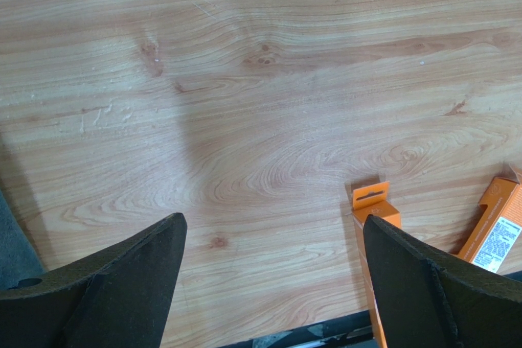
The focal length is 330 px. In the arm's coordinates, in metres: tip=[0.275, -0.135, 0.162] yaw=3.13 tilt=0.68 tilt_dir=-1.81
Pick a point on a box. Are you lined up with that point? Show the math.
Box: pixel (511, 200)
Going straight down, the gripper lands at: (245, 167)
Error right in the image ~ 0.255 m
Error up in the image ~ -0.033 m
Image right, in the arm's axes = (cos(yaw), sin(yaw)) = (cos(3.13), sin(3.13)) = (-1.000, 0.012)
Image up, in the arm's axes = (-sin(yaw), cos(yaw)) = (-0.012, -1.000)
Move = error right * image right + error up * image up = 0.255 * (-1.000, 0.012) + (-0.033) * (-0.012, -1.000) = (-0.255, 0.036) m
Goal = tip + move = (0.275, -0.135) + (-0.255, 0.036) = (0.020, -0.099) m
Distance to move = sqrt((-0.255)**2 + 0.036**2) = 0.258 m
Lined up (within 0.02 m)? 0.258 >= 0.02, so no
